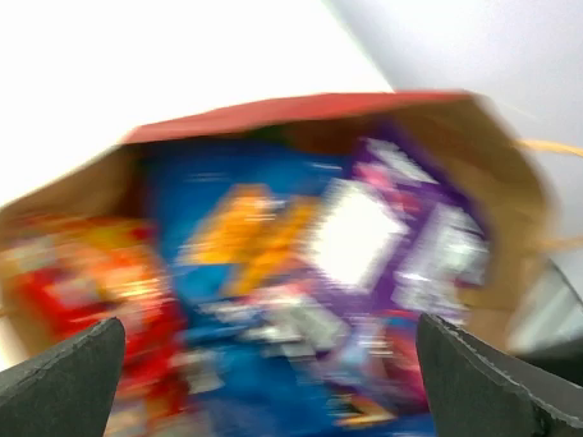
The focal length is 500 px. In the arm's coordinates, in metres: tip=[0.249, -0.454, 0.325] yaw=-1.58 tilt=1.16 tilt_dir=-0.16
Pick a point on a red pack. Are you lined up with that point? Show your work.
Red pack: pixel (73, 289)
Spot straight below the gripper: (203, 353)
Offset right in the image ≈ -0.065 m
Offset up in the image ≈ 0.030 m
Image right, in the arm's axes = (cos(yaw), sin(yaw)) = (cos(-1.58), sin(-1.58)) = (-0.009, -1.000)
Image up, in the arm's axes = (-sin(yaw), cos(yaw)) = (1.000, -0.009)
Move = offset right × image right + offset up × image up = -0.065 × (-0.009, -1.000) + 0.030 × (1.000, -0.009) = (0.031, 0.065) m
Goal = tip + move = (0.249, -0.454) + (0.031, 0.065) = (0.280, -0.389) m
Distance to move = √(0.031² + 0.065²) = 0.072 m
Lined up (within 0.02 m)? 0.072 ≥ 0.02, so no
